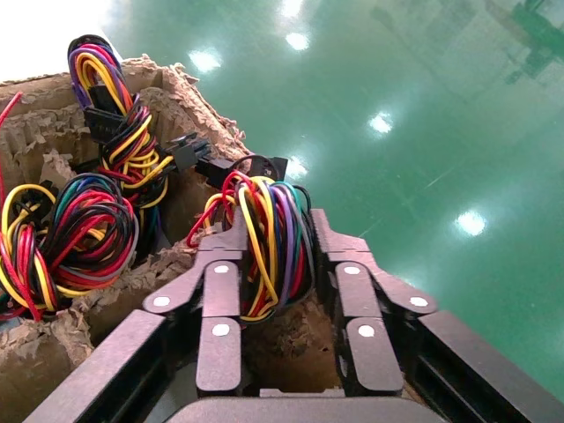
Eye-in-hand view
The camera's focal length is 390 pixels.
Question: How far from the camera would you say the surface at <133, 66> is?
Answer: 0.196 metres.

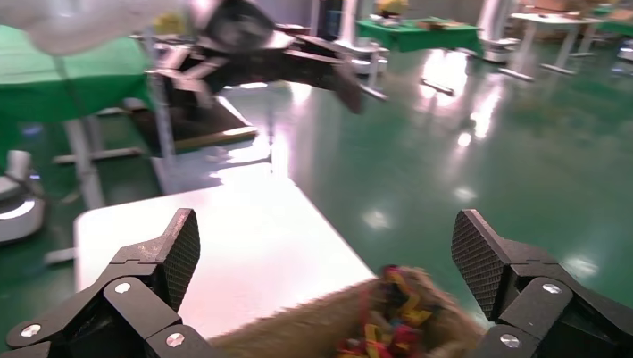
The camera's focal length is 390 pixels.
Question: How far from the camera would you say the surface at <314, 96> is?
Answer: 3.690 metres.

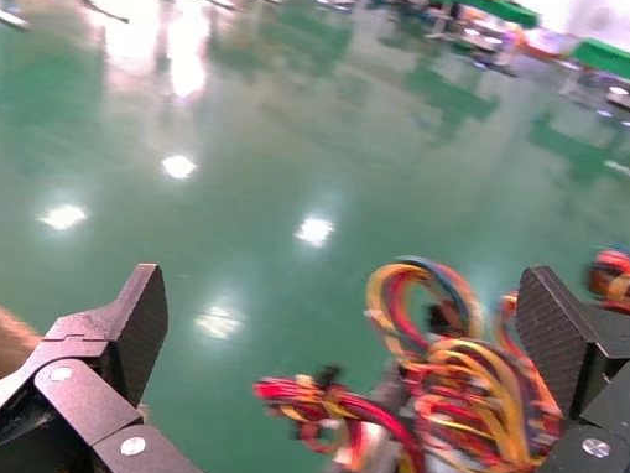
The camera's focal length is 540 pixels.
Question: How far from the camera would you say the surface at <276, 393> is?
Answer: 0.371 metres.

